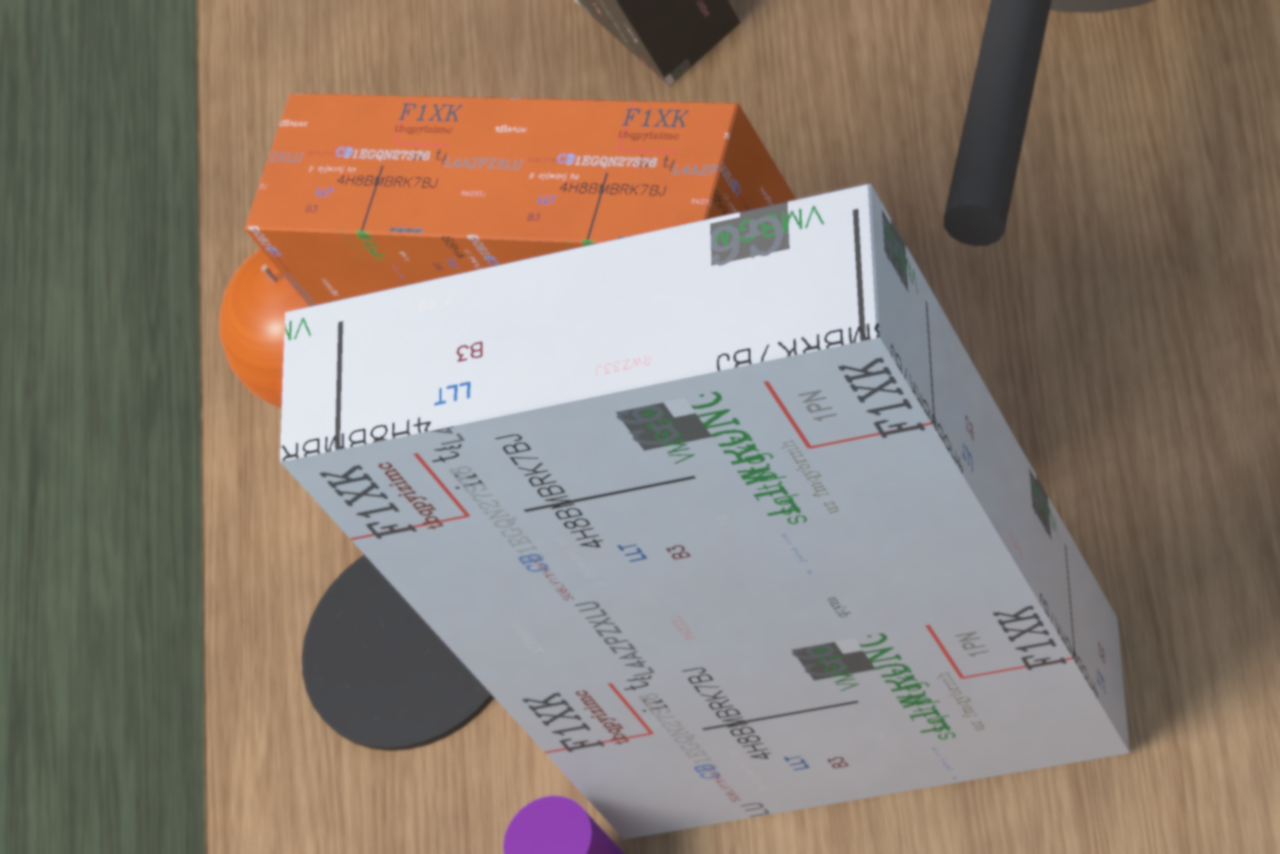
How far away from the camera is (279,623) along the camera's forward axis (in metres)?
1.495

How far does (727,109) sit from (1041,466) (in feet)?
0.731

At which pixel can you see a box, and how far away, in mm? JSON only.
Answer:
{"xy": [713, 515], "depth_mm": 1186}

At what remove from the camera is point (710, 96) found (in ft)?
5.073

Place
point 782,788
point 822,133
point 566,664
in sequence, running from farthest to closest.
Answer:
point 822,133 → point 782,788 → point 566,664

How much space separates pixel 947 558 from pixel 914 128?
33.1 cm

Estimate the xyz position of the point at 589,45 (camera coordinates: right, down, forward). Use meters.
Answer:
(-0.021, -0.159, 1.582)

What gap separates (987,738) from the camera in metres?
1.326

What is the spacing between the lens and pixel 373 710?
1455 millimetres

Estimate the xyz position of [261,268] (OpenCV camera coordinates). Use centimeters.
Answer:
(-14.8, -6.2, 148.4)

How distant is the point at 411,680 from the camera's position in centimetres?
145.6

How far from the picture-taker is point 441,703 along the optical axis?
1.446 metres

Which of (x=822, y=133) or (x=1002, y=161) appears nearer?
(x=1002, y=161)

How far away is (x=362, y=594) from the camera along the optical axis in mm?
1483

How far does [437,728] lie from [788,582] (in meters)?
0.258

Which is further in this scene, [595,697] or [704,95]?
[704,95]

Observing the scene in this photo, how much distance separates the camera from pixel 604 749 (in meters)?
1.328

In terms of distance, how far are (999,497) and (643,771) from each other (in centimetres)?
20.0
